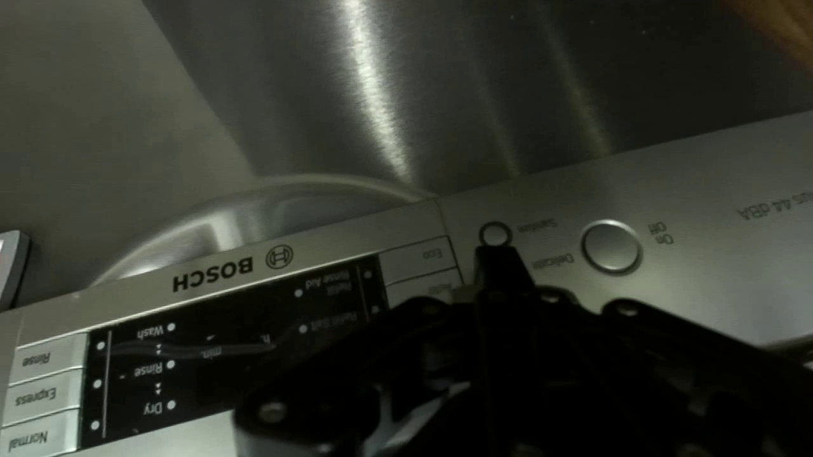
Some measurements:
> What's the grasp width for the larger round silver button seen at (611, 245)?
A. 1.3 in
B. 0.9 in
B
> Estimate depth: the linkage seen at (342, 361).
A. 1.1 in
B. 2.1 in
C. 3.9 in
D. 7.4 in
C
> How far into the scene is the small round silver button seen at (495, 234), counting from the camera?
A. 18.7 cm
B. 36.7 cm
A
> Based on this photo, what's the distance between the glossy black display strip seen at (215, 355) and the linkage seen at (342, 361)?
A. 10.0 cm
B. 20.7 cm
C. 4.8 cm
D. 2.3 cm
A
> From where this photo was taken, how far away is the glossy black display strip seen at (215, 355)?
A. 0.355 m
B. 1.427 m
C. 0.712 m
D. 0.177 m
D
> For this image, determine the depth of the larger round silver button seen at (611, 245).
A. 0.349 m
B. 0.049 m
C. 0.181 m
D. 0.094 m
C
